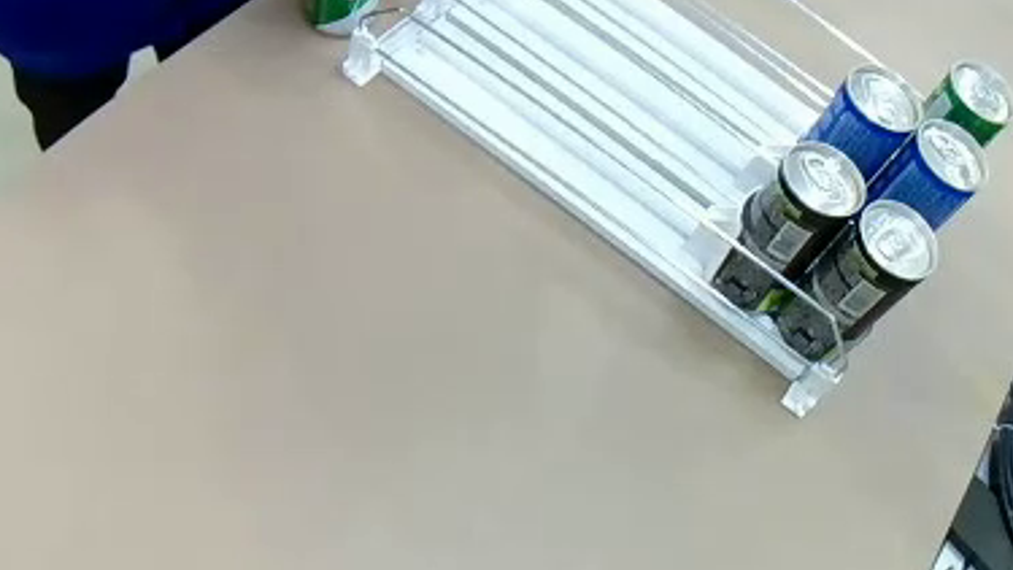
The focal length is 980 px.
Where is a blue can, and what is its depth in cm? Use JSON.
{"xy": [871, 114], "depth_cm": 54.5}
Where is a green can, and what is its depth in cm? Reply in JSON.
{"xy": [973, 95], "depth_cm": 58.4}
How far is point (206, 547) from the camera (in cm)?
47.1
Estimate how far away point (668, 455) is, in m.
0.57
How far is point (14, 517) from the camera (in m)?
0.44
